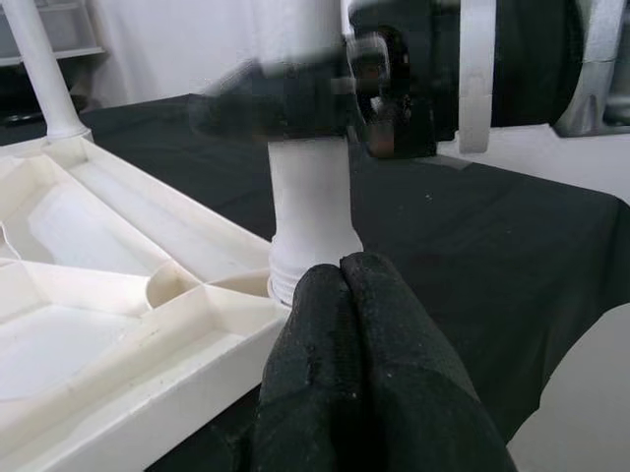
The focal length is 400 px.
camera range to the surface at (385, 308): 69 mm.
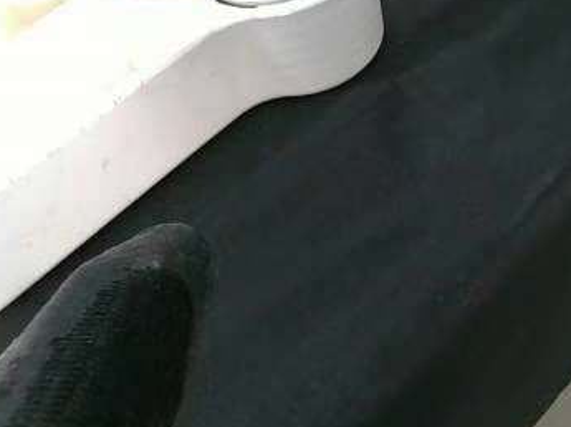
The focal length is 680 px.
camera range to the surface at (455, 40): 219 mm.
